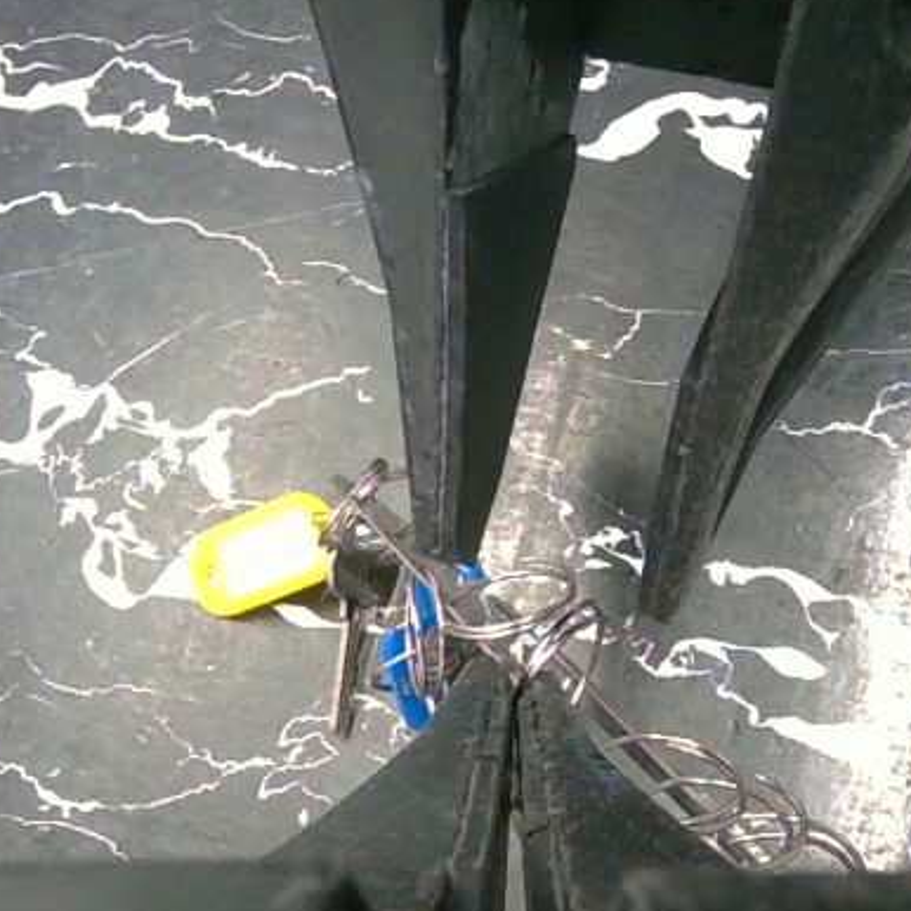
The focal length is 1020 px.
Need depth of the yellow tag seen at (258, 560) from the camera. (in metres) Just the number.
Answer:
0.249
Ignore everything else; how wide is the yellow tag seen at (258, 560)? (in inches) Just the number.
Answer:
0.9
